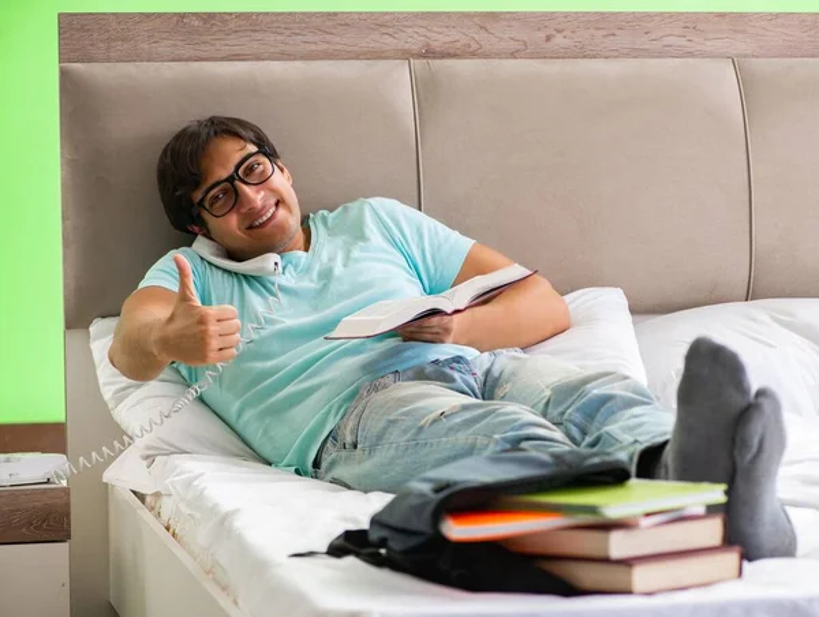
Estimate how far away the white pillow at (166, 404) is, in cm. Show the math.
Edges: (80, 457), (254, 457)
True size: about 23.2 cm
Apparent size = 254 - 80 = 174 px
Focal length: about 2070 px
Depth = focal length * true size / apparent size = 2070 * 23.2 / 174 = 276.0 cm
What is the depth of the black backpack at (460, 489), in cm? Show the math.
Edges: (328, 553), (629, 473)
True size: about 30.4 cm
Apparent size = sqrt((629 - 328)^2 + (553 - 473)^2) = 311 px
Depth = focal length * true size / apparent size = 2070 * 30.4 / 311 = 202.3 cm
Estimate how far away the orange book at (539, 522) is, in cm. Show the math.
Edges: (439, 528), (705, 513)
True size: about 25.4 cm
Apparent size = sqrt((705 - 439)^2 + (528 - 513)^2) = 266 px
Depth = focal length * true size / apparent size = 2070 * 25.4 / 266 = 197.7 cm
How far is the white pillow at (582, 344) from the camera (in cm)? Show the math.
Edges: (526, 350), (639, 349)
True size: about 15.8 cm
Apparent size = sqrt((639 - 526)^2 + (350 - 349)^2) = 113 px
Depth = focal length * true size / apparent size = 2070 * 15.8 / 113 = 289.4 cm
